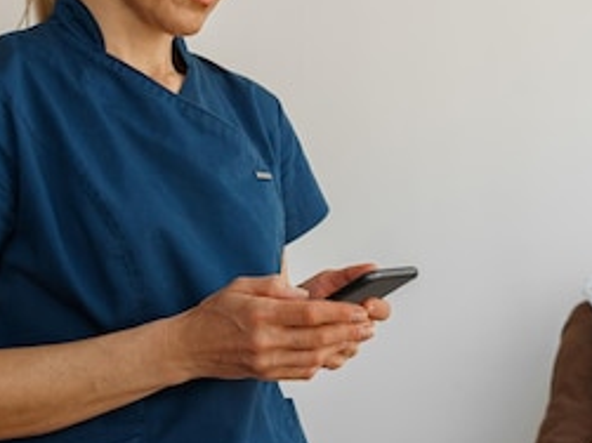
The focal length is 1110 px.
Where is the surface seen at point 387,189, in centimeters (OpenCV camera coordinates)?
(25, -9, 301)

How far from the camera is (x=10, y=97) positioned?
784 mm

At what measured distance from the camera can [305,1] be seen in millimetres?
3082

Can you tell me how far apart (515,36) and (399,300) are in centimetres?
78

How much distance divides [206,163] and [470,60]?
2.19 m

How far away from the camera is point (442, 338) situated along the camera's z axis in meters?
2.99

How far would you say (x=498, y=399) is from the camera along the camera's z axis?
295 cm

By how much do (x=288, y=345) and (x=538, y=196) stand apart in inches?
89.4

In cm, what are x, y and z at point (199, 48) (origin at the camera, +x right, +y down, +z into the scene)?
(-28, -50, 323)

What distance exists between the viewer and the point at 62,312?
2.58 ft

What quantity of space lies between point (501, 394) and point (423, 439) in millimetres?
252

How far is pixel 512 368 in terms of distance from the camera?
293 cm

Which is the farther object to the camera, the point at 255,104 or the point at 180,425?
the point at 255,104

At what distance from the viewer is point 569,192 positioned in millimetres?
2862

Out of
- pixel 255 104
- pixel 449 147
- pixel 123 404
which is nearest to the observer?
pixel 123 404

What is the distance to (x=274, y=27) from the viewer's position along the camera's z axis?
311cm

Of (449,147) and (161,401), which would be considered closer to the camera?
(161,401)

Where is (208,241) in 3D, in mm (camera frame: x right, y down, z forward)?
(-63, 14, 816)

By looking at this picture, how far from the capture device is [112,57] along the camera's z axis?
85cm

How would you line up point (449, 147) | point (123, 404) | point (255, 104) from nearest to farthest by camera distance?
point (123, 404) < point (255, 104) < point (449, 147)

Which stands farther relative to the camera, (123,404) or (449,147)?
(449,147)

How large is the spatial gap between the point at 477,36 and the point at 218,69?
207cm

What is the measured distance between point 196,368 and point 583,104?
2.30 metres
